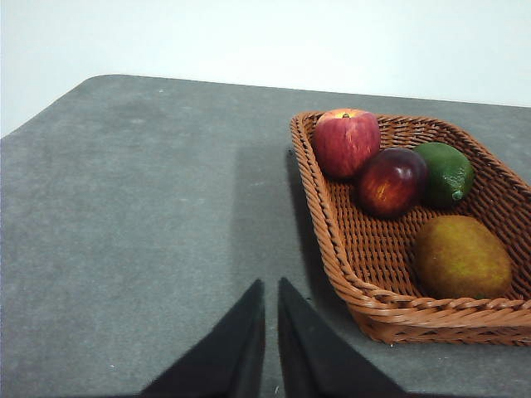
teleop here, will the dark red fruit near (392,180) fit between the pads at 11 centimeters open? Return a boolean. true
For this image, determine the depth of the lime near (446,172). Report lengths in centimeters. roughly 34.3 centimeters
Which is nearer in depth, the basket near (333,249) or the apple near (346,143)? the basket
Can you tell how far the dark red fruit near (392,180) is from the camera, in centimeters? roughly 32.1 centimeters
